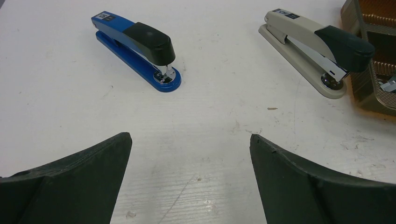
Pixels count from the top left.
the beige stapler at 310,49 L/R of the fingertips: right
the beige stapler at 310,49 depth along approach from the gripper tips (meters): 0.150
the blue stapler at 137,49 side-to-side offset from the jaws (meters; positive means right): -0.063
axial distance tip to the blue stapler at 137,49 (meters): 0.117
